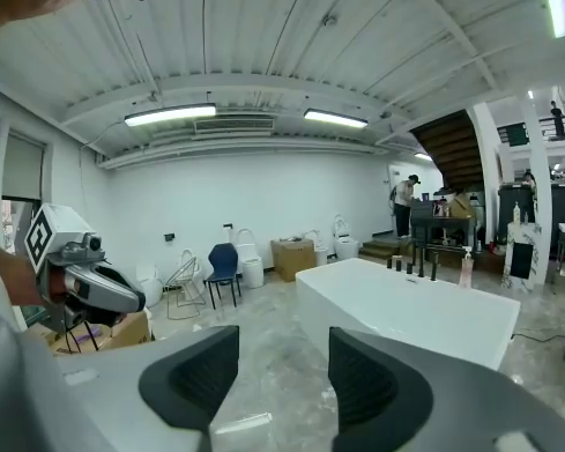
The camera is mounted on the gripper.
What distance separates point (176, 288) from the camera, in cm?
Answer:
290.3 cm
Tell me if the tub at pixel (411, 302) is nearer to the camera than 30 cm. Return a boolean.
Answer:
False
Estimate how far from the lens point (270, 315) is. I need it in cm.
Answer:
188.8 cm
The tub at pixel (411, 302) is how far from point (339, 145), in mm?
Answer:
3645 mm
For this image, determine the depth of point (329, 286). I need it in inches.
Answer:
47.2 in
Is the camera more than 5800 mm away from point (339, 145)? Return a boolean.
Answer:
False
